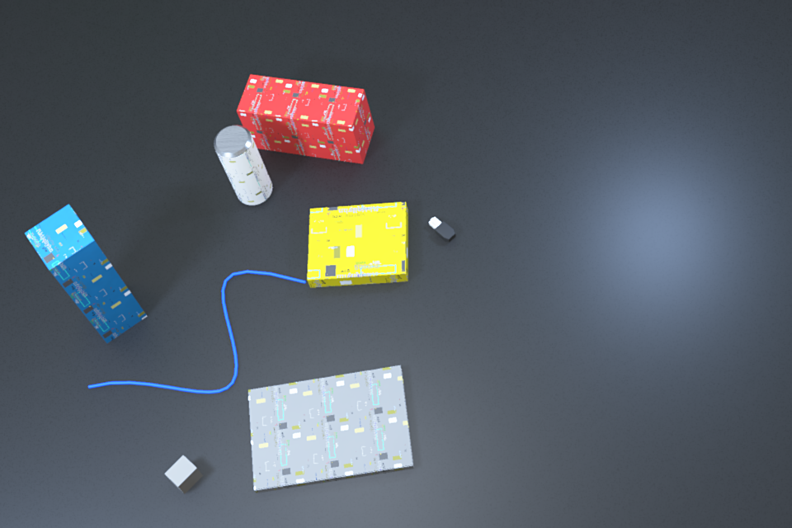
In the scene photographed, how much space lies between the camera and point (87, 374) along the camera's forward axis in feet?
5.88

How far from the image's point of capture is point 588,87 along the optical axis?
190.1cm

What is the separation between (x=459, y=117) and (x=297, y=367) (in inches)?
17.56

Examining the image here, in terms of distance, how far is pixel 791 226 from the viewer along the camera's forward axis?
174.6 centimetres

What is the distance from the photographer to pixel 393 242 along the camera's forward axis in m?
1.79

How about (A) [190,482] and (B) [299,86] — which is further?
(B) [299,86]

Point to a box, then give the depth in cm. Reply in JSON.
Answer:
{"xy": [358, 245], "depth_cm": 180.1}

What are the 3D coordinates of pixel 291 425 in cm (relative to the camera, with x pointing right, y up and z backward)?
(-13.6, -20.9, -169.9)

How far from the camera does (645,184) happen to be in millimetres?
1809

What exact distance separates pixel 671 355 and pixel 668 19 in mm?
547

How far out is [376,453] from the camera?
1.66 metres

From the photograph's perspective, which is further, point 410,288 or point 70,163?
point 70,163

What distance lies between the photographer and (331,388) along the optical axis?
5.630ft

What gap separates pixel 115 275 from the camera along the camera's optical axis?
1713 mm

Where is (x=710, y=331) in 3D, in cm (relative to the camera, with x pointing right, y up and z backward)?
(40.7, -8.7, -169.0)

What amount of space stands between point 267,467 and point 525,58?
0.72 metres

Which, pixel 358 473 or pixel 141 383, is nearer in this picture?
pixel 358 473

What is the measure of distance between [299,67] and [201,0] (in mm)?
223
